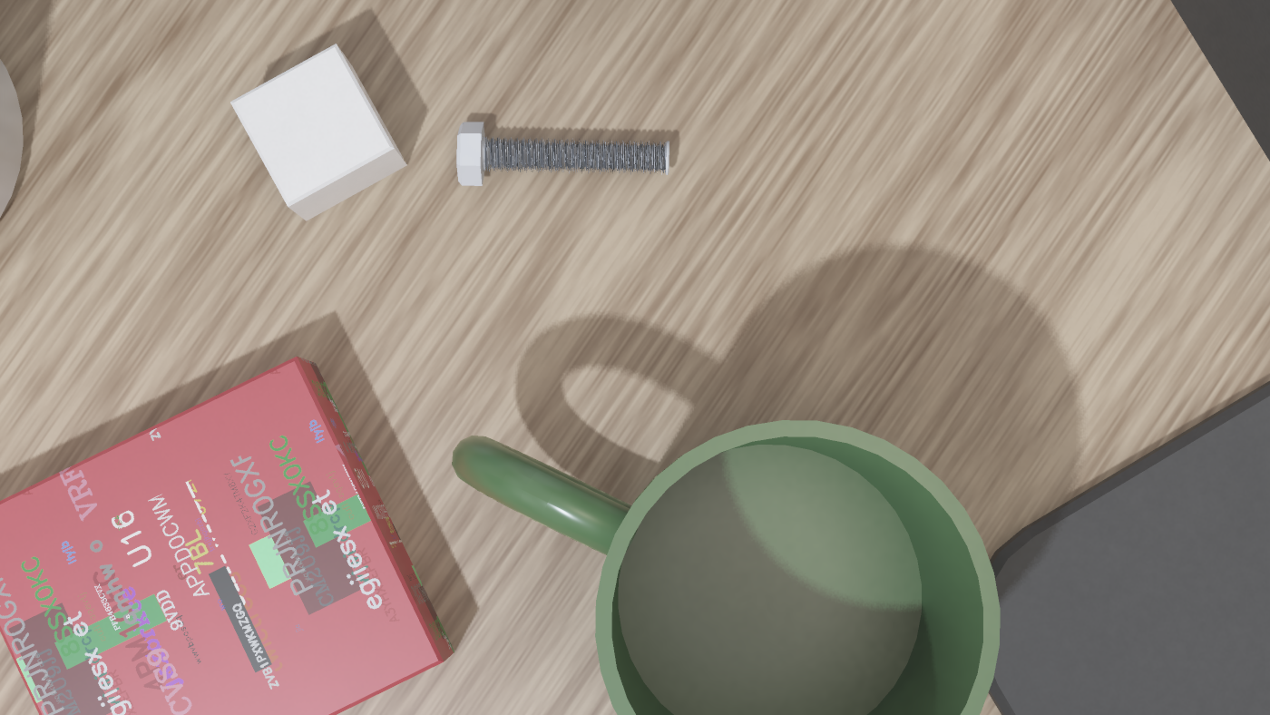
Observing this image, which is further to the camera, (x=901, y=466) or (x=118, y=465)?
(x=118, y=465)

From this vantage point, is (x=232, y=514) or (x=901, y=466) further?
(x=232, y=514)

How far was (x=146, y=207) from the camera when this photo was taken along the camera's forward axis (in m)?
0.484

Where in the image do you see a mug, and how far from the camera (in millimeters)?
[775, 575], 475 millimeters

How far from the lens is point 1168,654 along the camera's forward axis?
18.40 inches

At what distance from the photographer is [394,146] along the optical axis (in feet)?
1.522

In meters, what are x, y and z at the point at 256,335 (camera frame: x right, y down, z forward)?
(-0.086, -0.005, 0.482)

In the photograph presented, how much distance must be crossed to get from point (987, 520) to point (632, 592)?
0.081m

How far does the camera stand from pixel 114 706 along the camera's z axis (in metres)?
0.450

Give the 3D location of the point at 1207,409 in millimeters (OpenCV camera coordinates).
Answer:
(129, 12, 480)

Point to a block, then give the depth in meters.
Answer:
(318, 133), 0.459 meters

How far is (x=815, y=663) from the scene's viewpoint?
0.473 metres

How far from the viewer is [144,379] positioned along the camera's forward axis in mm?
482

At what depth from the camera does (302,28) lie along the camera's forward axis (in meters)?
0.486

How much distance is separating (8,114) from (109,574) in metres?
0.104

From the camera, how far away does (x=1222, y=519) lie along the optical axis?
1.538ft

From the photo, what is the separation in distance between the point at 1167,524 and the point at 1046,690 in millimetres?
45

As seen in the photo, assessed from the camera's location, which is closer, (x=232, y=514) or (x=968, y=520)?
(x=968, y=520)

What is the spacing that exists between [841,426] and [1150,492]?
112 millimetres
